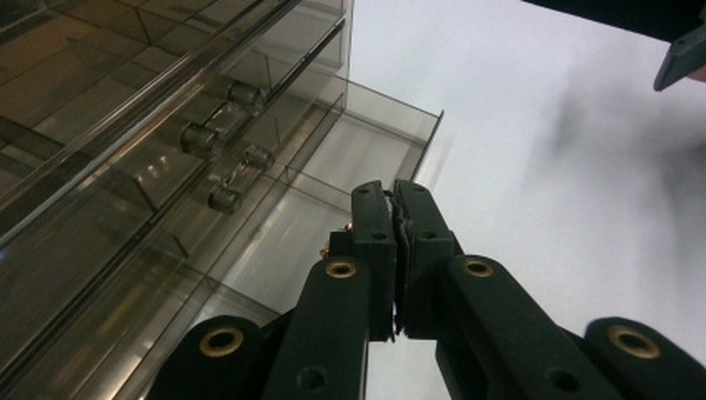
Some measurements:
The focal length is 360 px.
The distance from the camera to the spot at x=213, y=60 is 117mm.
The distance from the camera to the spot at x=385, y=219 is 68mm.
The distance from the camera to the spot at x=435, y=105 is 266mm.
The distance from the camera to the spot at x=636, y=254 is 207mm.
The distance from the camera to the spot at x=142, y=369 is 146mm.
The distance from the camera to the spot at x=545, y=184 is 231mm.
